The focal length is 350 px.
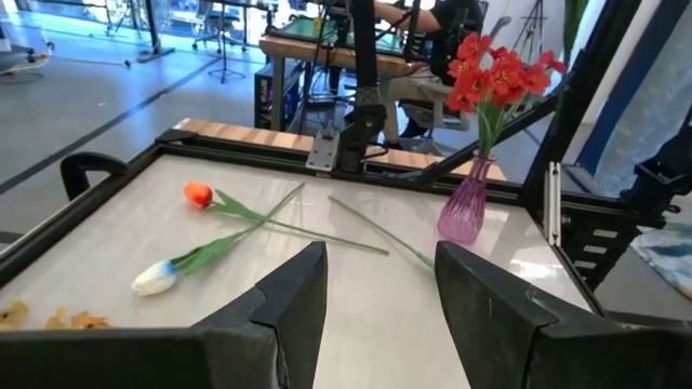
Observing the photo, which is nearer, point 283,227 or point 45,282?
point 45,282

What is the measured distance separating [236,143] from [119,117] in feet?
7.75

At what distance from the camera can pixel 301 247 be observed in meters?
0.51

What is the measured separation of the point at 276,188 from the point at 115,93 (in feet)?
9.87

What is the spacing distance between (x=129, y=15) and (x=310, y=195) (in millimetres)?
4527

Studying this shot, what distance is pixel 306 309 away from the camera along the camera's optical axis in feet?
0.25

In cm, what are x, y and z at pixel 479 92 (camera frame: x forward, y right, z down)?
(41.3, 15.4, -12.5)

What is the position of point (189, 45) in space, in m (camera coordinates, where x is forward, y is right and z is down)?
(4.294, -1.973, -1.877)

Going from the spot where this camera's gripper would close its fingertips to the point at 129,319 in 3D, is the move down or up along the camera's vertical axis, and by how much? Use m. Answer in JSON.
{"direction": "down", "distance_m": 0.113}

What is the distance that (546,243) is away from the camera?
24.36 inches

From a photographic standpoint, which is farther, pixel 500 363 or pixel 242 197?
pixel 242 197

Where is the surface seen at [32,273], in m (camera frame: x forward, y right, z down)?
(0.403, -0.369, 0.089)

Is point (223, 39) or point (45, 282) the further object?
point (223, 39)

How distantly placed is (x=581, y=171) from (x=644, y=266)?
1044 mm

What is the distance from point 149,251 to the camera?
1.514 ft

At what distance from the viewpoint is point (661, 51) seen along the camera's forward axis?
2.33 m

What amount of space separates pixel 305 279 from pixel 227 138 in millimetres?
711

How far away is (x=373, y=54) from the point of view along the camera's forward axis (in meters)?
0.60

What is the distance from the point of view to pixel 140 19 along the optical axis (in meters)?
3.90

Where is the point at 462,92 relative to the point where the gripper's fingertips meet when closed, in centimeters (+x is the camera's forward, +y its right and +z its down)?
(30.7, 12.4, -14.5)

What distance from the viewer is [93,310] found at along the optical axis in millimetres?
378

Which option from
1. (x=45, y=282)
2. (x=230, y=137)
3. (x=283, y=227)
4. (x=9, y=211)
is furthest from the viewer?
(x=9, y=211)

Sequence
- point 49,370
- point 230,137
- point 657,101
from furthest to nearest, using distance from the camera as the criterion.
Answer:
1. point 657,101
2. point 230,137
3. point 49,370

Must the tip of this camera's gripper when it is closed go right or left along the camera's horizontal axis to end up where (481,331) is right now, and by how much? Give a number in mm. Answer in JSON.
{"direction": "right", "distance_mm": 19}

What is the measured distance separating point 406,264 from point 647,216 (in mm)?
542

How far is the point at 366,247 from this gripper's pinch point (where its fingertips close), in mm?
430

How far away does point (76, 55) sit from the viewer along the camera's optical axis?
3.51 meters
